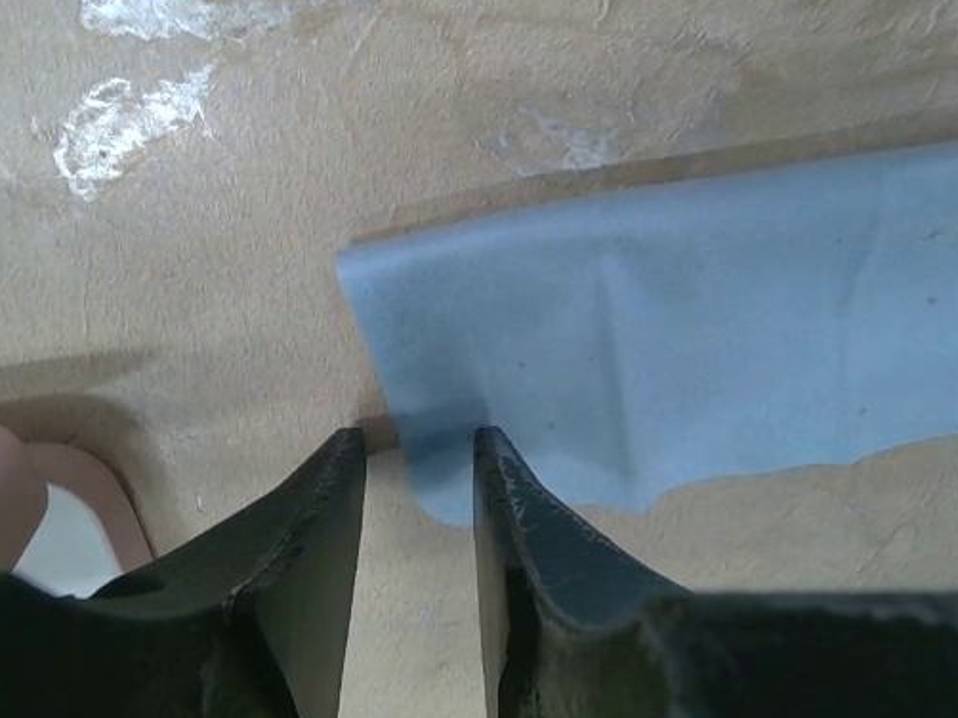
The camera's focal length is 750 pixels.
[request] Give me the range from the camera to the light blue cloth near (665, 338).
A. 3.2 inches
B. 10.1 inches
C. 1.8 inches
D. 5.7 inches
[reply] D. 5.7 inches
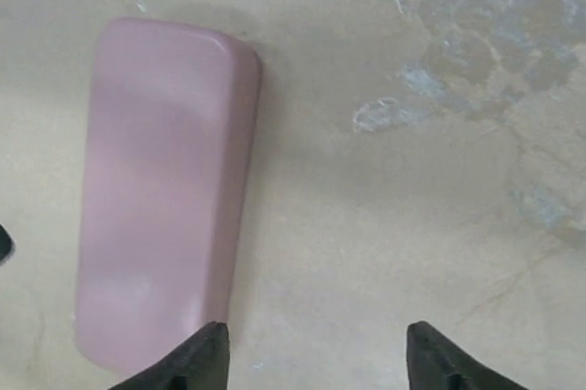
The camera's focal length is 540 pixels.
[request] Give me the range from the camera to the pink case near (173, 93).
A. 5.7 inches
B. 8.9 inches
[reply] B. 8.9 inches
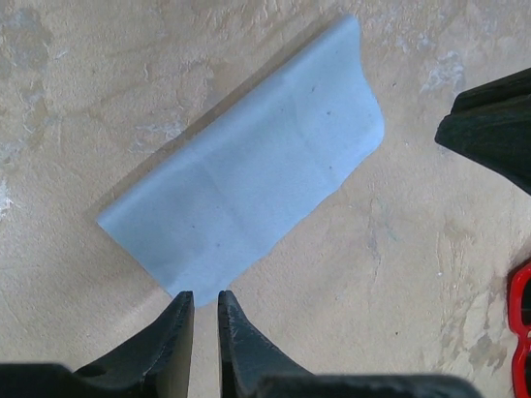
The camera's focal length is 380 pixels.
[request] Give me the range from the camera to the light blue cloth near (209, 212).
A. 6.6 inches
B. 3.9 inches
[reply] A. 6.6 inches
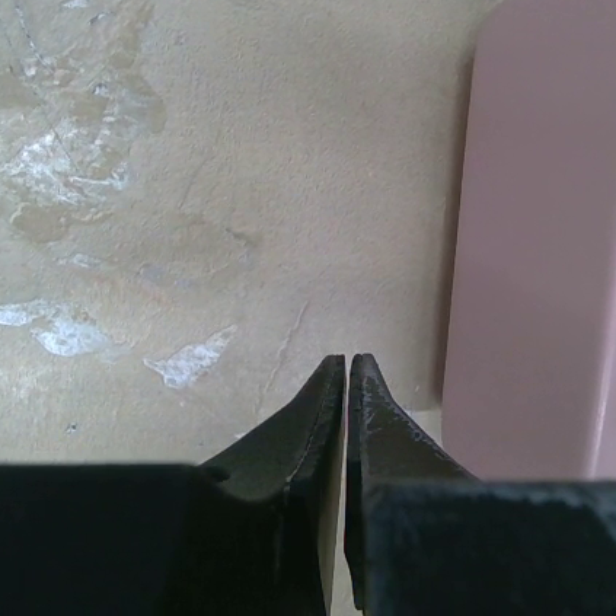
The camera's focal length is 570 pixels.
[request] Give me the range from the camera to the pink case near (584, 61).
A. 3.3 inches
B. 5.7 inches
C. 9.6 inches
[reply] B. 5.7 inches
